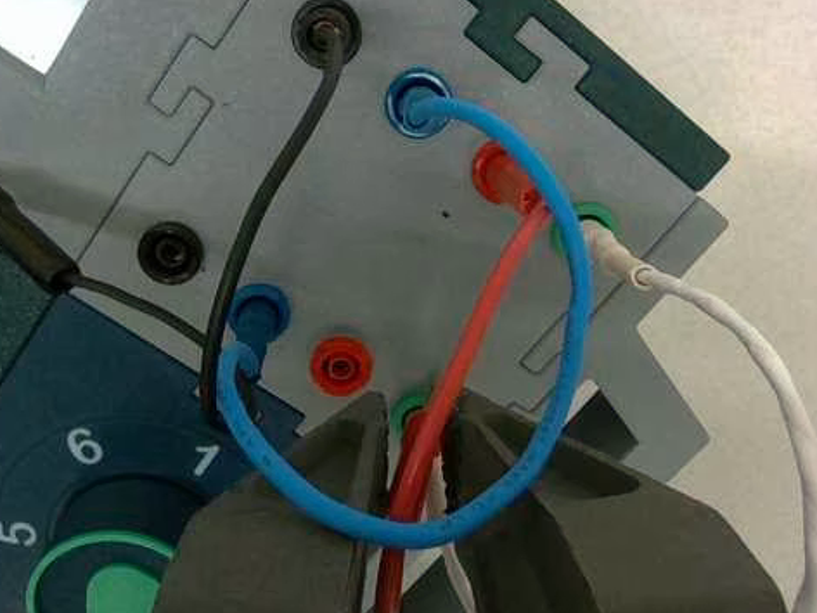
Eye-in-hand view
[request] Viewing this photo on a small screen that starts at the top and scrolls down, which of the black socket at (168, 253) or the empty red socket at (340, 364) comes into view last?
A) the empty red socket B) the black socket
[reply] A)
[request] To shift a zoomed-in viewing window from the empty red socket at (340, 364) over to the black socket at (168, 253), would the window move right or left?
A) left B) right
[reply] A)
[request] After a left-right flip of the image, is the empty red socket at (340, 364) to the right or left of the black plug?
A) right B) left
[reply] B)
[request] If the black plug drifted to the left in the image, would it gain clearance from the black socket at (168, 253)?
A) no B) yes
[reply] B)
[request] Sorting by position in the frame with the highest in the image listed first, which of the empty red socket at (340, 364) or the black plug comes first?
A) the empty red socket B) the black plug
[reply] B)
